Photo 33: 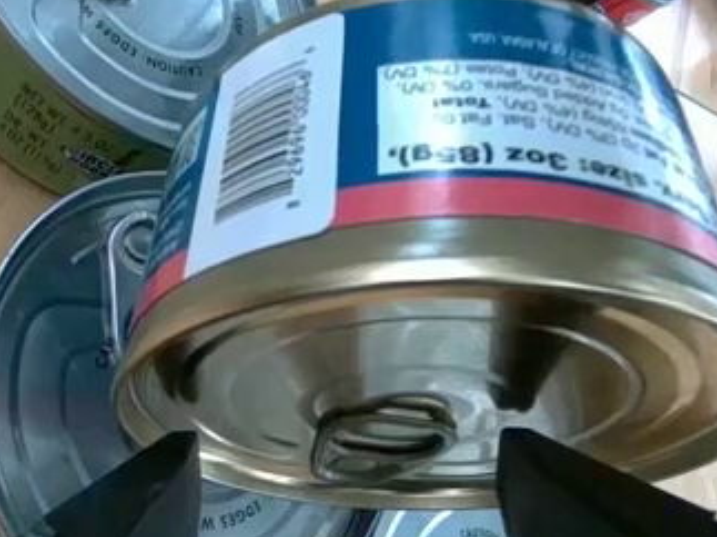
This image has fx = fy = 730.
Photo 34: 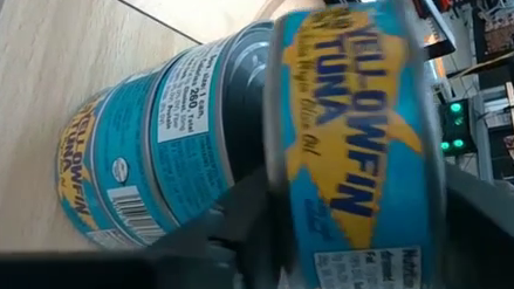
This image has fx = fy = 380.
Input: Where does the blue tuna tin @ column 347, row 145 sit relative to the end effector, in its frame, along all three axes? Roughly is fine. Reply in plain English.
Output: Reaching the blue tuna tin @ column 347, row 145 means the fingers travel 0.00 meters to the left, 0.02 meters up and 0.03 meters back.
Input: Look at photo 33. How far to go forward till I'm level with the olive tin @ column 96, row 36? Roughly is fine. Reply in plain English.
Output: Counting only the direction the gripper points, the olive tin @ column 96, row 36 is ahead of the jaw tips by 0.06 meters.
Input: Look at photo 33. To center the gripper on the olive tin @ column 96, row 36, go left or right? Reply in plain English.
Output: With the gripper as reference, the olive tin @ column 96, row 36 sits to the left.
